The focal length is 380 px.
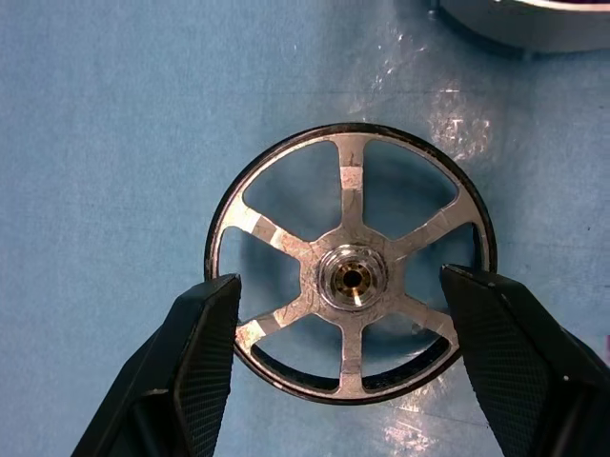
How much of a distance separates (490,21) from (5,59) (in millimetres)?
208

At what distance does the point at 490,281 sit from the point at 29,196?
8.07 inches

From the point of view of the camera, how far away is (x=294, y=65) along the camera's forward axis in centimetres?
13.2

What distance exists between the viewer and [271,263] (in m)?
0.144

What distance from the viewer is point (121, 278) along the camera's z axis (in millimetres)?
171

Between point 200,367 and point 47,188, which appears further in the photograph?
point 47,188

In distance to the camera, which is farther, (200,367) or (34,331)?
(34,331)

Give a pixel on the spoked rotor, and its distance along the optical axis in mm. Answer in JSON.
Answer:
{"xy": [350, 267], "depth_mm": 101}

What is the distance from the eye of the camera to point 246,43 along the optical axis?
0.137m

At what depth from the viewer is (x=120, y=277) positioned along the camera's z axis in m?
0.171

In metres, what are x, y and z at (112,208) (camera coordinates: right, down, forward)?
(-0.086, -0.012, 0.167)

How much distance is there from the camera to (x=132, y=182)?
0.161 meters

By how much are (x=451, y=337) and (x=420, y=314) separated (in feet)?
0.039

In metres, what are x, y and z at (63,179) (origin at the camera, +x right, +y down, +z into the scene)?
(-0.113, -0.026, 0.173)

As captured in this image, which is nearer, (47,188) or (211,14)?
(211,14)

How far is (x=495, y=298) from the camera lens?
0.076 m

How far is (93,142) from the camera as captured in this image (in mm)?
165

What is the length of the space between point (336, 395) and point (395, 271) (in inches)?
1.56
